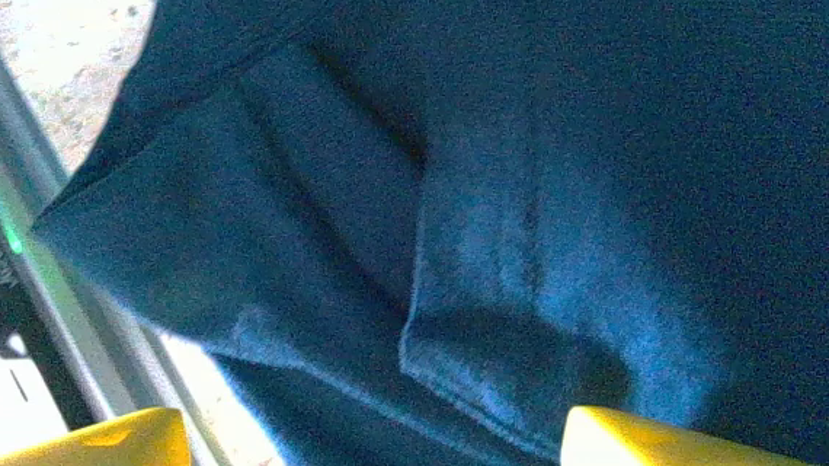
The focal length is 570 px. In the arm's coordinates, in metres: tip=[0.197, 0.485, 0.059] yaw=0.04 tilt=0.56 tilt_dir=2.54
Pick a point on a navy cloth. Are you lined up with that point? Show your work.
Navy cloth: at (466, 160)
Where the gripper would land: (423, 386)
Error right in the image ≈ 0.005 m
Error up in the image ≈ 0.044 m
Image right, in the arm's axes = (cos(yaw), sin(yaw)) = (cos(0.04), sin(0.04)) = (0.999, 0.040)
Image up, in the arm's axes = (-sin(yaw), cos(yaw)) = (-0.040, 0.999)
Move = error right × image right + error up × image up = 0.005 × (0.999, 0.040) + 0.044 × (-0.040, 0.999) = (0.003, 0.044) m
Target = tip + move = (0.197, 0.485) + (0.003, 0.044) = (0.200, 0.529) m
Length of the move = √(0.003² + 0.044²) = 0.044 m
Lined up (within 0.02 m)? 0.044 ≥ 0.02, so no
